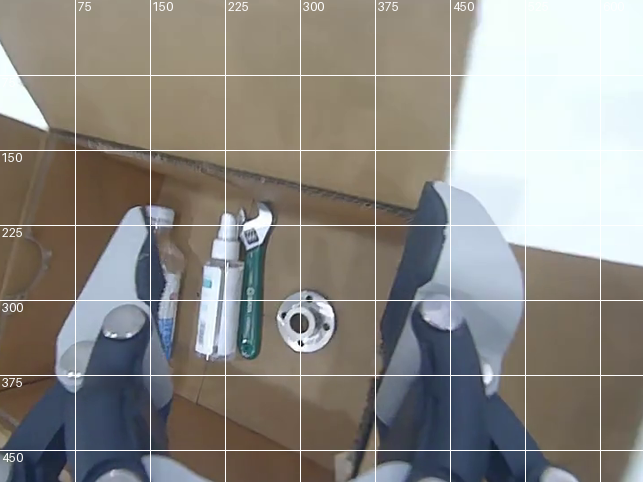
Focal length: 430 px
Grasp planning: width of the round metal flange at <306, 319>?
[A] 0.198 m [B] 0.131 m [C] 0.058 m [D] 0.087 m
C
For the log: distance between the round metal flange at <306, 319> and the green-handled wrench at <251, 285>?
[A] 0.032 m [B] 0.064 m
B
